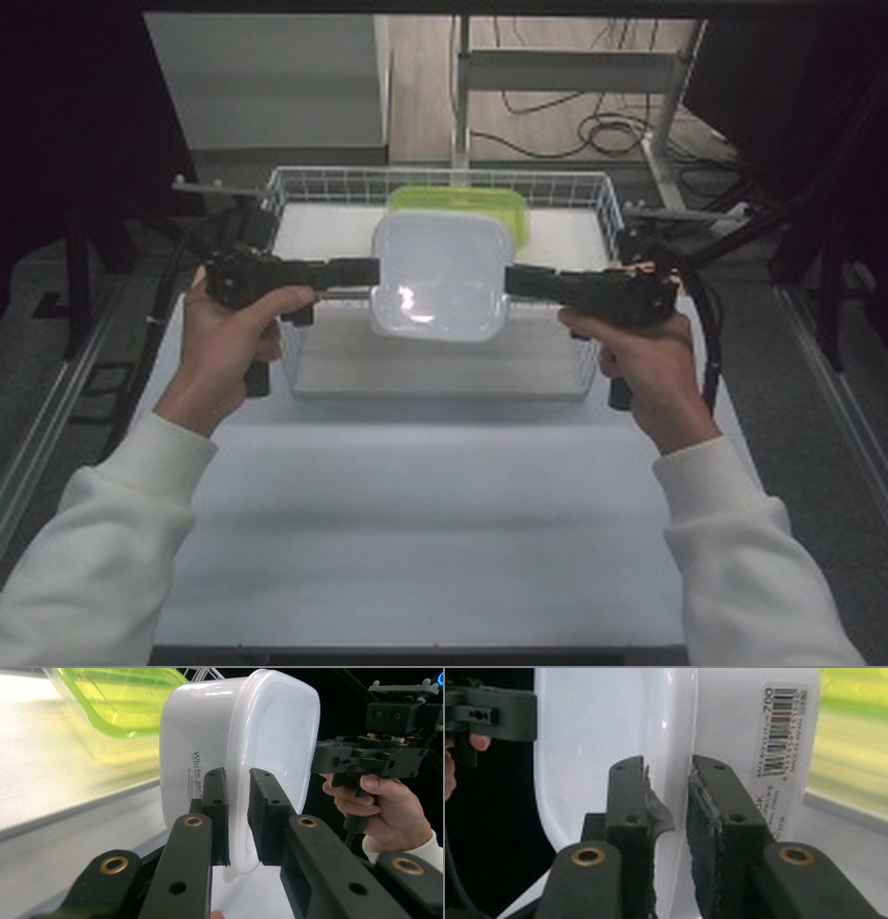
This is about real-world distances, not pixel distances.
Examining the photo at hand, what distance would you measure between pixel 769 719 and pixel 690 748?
0.148 ft

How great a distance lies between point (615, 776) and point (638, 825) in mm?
24

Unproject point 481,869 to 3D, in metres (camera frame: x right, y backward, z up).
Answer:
(-0.554, -1.200, -0.226)

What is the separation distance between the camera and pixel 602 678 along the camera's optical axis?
0.156 metres

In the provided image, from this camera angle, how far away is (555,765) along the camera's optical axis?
0.646 feet

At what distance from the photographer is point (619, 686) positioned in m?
0.140

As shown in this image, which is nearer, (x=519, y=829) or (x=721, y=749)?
(x=721, y=749)

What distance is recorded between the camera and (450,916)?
55mm

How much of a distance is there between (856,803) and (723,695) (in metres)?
0.119

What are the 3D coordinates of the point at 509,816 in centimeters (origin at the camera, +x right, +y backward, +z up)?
(-46.5, -118.9, -6.7)

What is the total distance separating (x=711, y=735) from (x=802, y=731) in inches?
1.99

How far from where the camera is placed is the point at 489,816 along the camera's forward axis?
115.1 centimetres

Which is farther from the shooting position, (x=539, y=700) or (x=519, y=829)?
(x=519, y=829)

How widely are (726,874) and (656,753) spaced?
40mm

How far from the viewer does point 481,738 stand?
23.8cm

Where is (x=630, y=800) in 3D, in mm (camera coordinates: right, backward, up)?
(-7, -85, -1)

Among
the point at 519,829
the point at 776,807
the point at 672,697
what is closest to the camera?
the point at 672,697

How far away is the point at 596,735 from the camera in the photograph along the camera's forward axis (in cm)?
16.4

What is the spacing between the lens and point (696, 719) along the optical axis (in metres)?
0.114

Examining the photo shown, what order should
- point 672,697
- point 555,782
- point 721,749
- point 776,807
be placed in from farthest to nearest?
point 555,782, point 776,807, point 721,749, point 672,697

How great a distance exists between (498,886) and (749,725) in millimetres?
1287

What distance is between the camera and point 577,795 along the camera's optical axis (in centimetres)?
18.1

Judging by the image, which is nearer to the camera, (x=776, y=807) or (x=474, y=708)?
(x=776, y=807)
